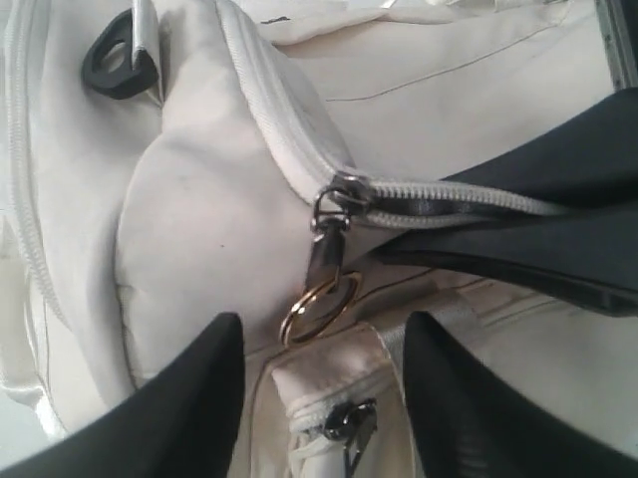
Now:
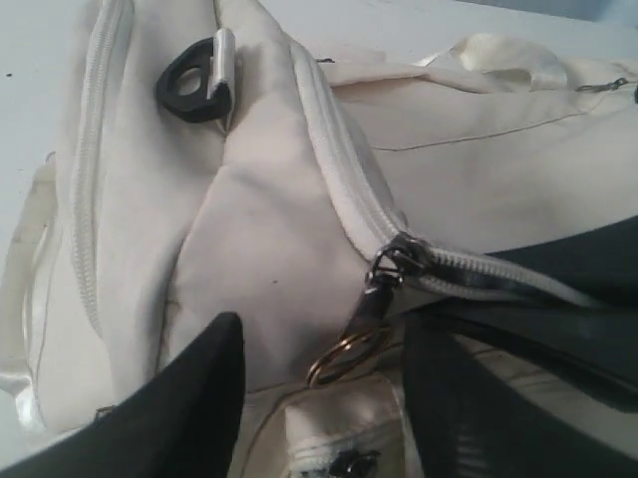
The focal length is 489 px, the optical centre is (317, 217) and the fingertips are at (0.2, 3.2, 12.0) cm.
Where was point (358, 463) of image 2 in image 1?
[354, 413]
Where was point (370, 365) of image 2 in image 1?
[352, 316]
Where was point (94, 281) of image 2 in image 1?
[50, 279]
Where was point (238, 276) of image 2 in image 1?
[183, 247]
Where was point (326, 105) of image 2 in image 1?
[255, 54]
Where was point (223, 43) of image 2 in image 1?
[139, 9]
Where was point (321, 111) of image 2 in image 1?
[250, 61]
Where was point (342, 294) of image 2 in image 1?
[296, 246]
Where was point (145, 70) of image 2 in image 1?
[65, 54]
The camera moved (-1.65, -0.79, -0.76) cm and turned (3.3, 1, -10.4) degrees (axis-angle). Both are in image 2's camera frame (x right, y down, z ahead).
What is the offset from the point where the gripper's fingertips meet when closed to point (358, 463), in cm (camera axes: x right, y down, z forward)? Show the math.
Match in image 1: (354, 413)
Lens distortion: small
With the camera's turn undone = (354, 413) rotated by (-3.3, -1, 10.4) degrees = (307, 449)
Shift in x = 307 − 358 = -51 px
Pixels from centre = 307 − 317 = -10 px
Depth = (focal length × move right − pixels from centre × move ahead) / shift = (489 × (-1.65) − (-10) × (-0.76)) / (-51) = (-806.85 − 7.6) / (-51) = -814.45 / (-51) = 16.0 cm
Right of the camera = (x − centre x) × depth / focal length = (358 − 317) × 16.0 / 489 = 1.3 cm
Down from the camera = (y − centre y) × depth / focal length = (463 − 217) × 16.0 / 489 = 8.0 cm
From the fingertips = (right, down, depth) − fingertips = (1.3, 8.0, 16.0) − (0.2, 3.2, 12.0) = (1.1, 4.8, 4.0) cm
If I closed now, would that point be between the fingertips? no
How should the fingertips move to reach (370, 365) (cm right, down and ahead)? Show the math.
Match in image 1: (352, 316)
Lens distortion: small
With the camera's turn undone = (352, 316) rotated by (-3.3, -1, 10.4) degrees = (323, 349)
Shift in x = 323 − 370 = -47 px
Pixels from centre = 323 − 317 = 6 px
Depth = (focal length × move right − pixels from centre × move ahead) / shift = (489 × (-1.65) − 6 × (-0.76)) / (-47) = (-806.85 − (-4.56)) / (-47) = -802.29 / (-47) = 17.1 cm
Right of the camera = (x − centre x) × depth / focal length = (370 − 317) × 17.1 / 489 = 1.9 cm
Down from the camera = (y − centre y) × depth / focal length = (365 − 217) × 17.1 / 489 = 5.2 cm
From the fingertips = (right, down, depth) − fingertips = (1.9, 5.2, 17.1) − (0.2, 3.2, 12.0) = (1.7, 2.0, 5.1) cm
If I closed now, would that point be between the fingertips? no
